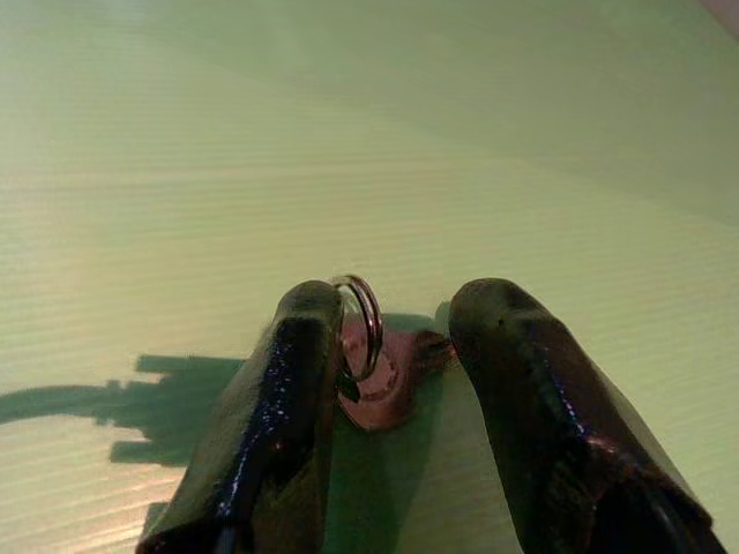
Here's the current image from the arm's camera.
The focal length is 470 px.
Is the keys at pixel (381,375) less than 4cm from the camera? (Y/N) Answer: N.
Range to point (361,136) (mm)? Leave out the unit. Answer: 143
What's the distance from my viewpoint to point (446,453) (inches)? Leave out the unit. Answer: 3.7
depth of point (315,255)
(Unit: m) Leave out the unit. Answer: 0.115
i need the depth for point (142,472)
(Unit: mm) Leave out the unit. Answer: 85
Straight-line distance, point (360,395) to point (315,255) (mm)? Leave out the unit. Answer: 36
